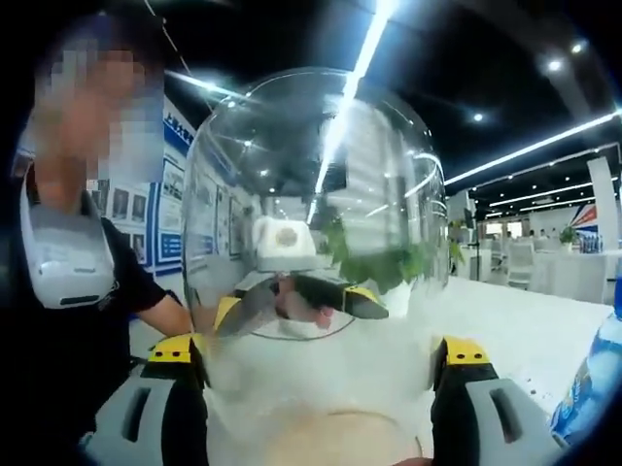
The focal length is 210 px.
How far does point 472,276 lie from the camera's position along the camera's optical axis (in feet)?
10.100

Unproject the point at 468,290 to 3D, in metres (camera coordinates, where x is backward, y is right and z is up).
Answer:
(-0.748, 0.698, -0.242)

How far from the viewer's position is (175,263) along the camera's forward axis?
187.4cm

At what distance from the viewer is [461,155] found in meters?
2.914

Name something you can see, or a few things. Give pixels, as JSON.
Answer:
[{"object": "dark shirt", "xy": [73, 354]}, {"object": "green plant", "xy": [379, 256]}]

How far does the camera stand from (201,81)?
1.508 m

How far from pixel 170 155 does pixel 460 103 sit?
11.903 feet

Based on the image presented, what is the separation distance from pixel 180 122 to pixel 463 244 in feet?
16.593

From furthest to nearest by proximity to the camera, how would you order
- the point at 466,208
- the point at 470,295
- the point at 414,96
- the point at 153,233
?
the point at 466,208, the point at 414,96, the point at 153,233, the point at 470,295

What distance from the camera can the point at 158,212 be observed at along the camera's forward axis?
157.9 cm

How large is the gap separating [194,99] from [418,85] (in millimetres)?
2852

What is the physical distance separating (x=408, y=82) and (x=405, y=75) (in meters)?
0.120

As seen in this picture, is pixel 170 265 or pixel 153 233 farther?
pixel 170 265

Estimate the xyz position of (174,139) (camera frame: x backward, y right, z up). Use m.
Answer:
(-1.712, -1.646, 1.138)

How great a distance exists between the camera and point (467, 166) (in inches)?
123.94

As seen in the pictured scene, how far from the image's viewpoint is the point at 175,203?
1.889 m

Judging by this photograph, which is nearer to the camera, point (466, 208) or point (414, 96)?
point (414, 96)

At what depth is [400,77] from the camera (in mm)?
1725
